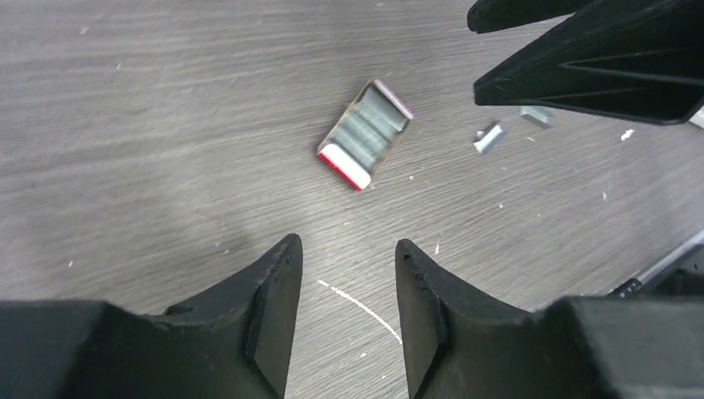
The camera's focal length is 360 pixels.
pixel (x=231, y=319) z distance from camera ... 6.6 cm.
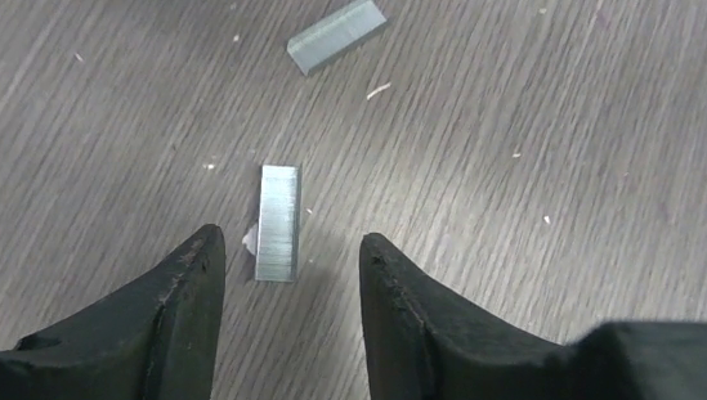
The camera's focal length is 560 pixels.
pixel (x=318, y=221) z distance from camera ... 17.6 cm.
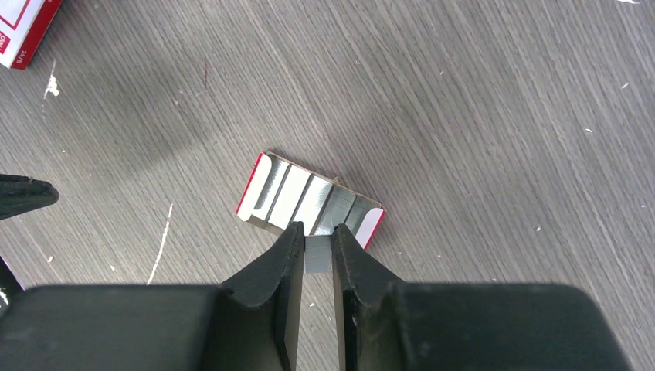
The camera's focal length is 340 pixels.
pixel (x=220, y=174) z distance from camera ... 18.9 cm.
